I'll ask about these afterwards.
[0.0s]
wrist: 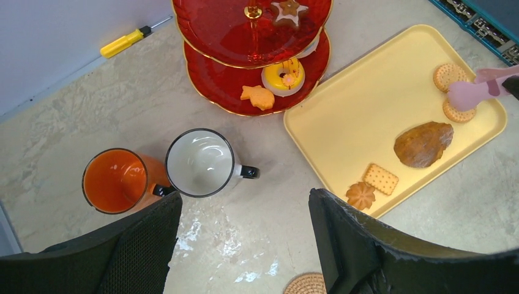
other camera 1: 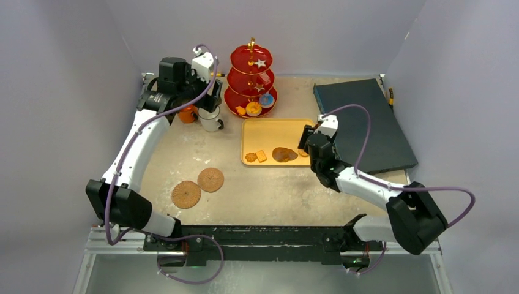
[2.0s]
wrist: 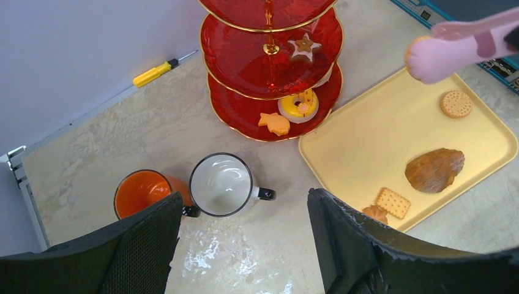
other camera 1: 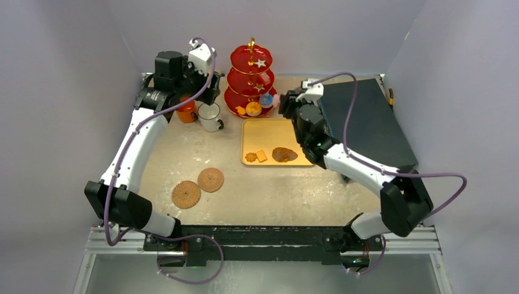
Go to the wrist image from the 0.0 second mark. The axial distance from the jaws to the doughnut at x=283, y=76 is 11.1 inches.
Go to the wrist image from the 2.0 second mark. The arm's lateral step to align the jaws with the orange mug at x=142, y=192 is 7.5 inches to the left.
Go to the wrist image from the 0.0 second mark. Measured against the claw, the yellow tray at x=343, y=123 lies right.
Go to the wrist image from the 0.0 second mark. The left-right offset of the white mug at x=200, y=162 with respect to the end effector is 3.7 inches to the left.
